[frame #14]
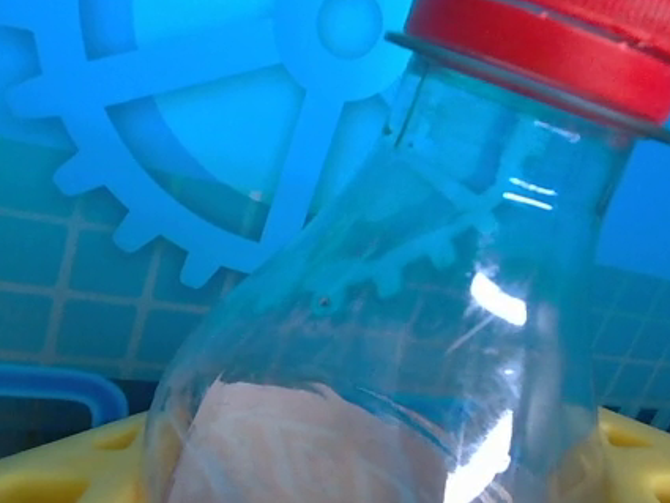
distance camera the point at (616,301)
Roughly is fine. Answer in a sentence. The range from the camera to the point at (616,301) is 0.41 m.
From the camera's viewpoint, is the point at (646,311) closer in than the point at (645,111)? no
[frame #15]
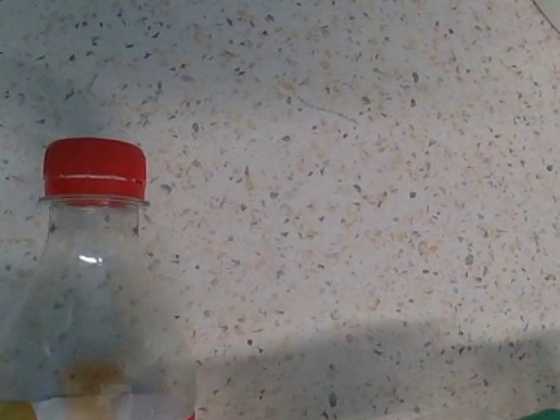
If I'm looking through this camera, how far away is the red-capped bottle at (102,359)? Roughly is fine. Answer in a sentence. Relative to the camera, the red-capped bottle at (102,359) sits at a depth of 0.17 m.
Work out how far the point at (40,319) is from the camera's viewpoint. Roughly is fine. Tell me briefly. The depth of the point at (40,319) is 0.17 m.
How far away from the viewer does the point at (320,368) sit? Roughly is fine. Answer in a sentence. The point at (320,368) lies at roughly 0.23 m from the camera.
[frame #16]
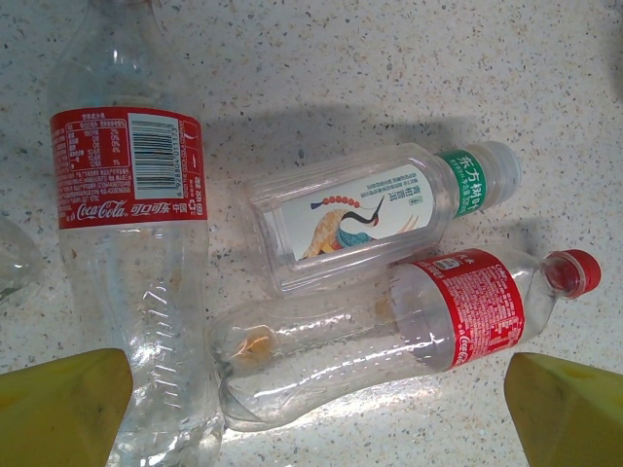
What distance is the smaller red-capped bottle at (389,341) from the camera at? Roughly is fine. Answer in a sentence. The smaller red-capped bottle at (389,341) is at a depth of 0.19 m.
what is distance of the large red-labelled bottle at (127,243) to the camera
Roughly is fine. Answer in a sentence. The large red-labelled bottle at (127,243) has a depth from the camera of 0.15 m.
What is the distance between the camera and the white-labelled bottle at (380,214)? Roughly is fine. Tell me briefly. The depth of the white-labelled bottle at (380,214) is 0.18 m.
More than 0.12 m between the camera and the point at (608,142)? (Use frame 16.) yes
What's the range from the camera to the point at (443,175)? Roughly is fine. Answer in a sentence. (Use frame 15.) From where the picture was taken, the point at (443,175) is about 0.25 m away.
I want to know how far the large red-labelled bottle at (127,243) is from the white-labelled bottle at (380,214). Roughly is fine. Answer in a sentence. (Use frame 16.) A straight line from the large red-labelled bottle at (127,243) to the white-labelled bottle at (380,214) would be 0.11 m long.
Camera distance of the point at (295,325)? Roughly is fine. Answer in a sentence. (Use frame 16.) The distance from the camera to the point at (295,325) is 0.20 m.
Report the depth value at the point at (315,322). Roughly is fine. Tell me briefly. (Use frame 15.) The point at (315,322) sits 0.23 m from the camera.
